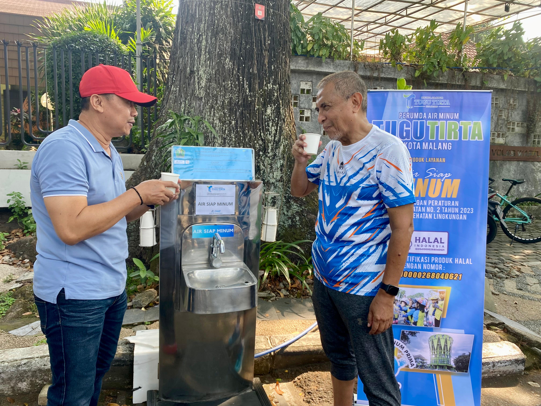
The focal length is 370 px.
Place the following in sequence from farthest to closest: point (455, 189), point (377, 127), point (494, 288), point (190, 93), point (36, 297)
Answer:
point (494, 288), point (190, 93), point (455, 189), point (377, 127), point (36, 297)

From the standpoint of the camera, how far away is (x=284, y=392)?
265cm

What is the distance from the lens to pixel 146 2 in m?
9.62

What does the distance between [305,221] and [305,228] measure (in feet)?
0.25

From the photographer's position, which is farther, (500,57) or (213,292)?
(500,57)

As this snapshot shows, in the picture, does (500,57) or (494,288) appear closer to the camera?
(494,288)

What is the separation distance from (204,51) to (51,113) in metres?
4.99

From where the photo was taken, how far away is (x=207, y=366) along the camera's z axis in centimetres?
226

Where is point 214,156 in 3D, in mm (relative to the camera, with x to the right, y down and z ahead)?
(-316, -264, 2082)

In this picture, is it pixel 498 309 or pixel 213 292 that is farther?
pixel 498 309

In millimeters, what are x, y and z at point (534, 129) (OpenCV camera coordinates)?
(6006, -1663, 8391)

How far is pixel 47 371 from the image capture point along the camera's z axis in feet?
8.23

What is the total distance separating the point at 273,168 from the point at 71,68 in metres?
3.74

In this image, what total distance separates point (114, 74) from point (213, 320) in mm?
1437

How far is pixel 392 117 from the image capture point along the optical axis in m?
2.54

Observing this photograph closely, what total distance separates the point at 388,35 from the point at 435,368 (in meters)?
6.67

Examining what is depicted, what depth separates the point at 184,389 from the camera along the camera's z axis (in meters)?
2.25

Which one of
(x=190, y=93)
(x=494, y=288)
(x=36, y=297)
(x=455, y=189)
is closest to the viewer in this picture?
(x=36, y=297)

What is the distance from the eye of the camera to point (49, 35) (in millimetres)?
7812

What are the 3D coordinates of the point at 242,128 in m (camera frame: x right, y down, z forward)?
(-0.31, -0.82, 4.05)

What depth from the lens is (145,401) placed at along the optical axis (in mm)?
2445

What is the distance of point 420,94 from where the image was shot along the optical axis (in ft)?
8.25

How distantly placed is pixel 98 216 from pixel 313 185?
1290 millimetres
